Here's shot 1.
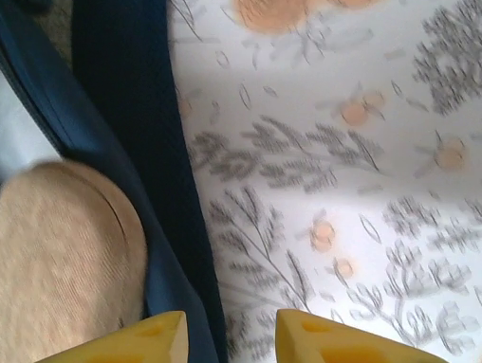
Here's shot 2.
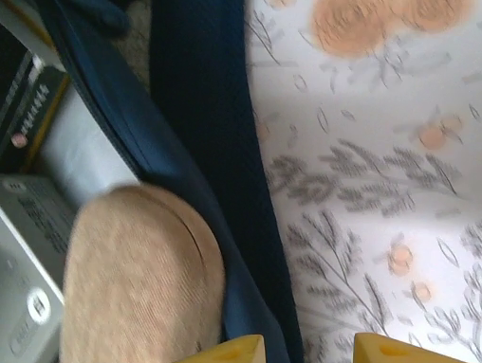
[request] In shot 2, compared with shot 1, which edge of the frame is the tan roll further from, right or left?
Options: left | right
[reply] left
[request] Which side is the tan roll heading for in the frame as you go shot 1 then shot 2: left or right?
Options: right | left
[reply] right
